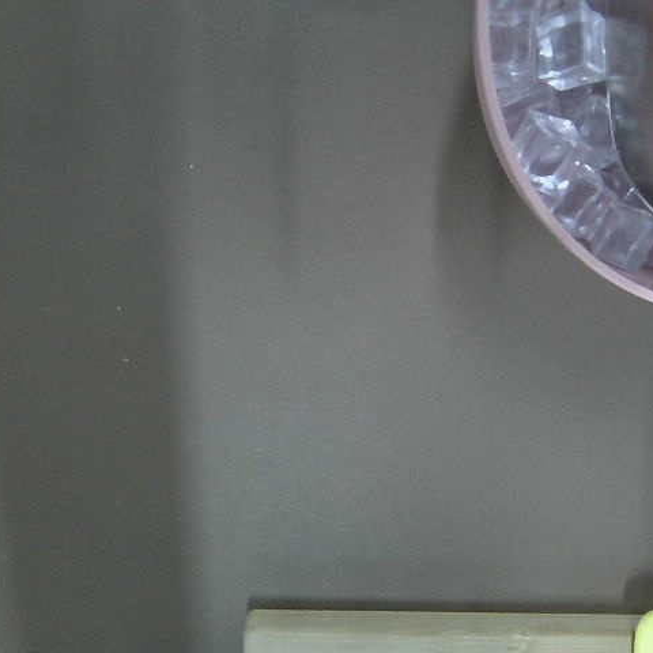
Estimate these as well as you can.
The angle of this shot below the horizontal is 78 deg.
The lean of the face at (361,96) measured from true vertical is 90 deg.
